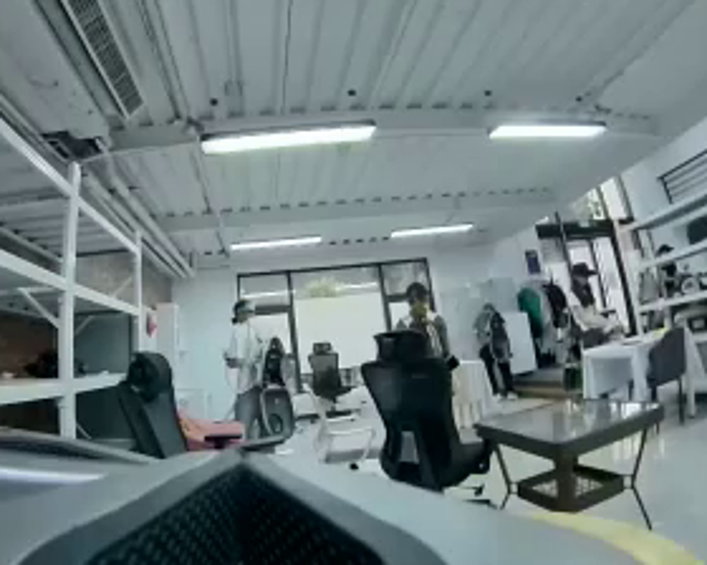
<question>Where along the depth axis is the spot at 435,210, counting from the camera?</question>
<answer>Approximately 185.5 in.</answer>
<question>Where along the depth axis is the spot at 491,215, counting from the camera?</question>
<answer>Approximately 204.0 in.</answer>
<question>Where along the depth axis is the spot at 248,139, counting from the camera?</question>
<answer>Approximately 85.6 in.</answer>
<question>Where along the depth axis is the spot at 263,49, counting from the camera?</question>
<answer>Approximately 76.1 in.</answer>
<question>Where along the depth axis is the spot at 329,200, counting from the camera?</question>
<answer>Approximately 171.3 in.</answer>
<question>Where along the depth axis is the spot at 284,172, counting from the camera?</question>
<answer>Approximately 136.8 in.</answer>
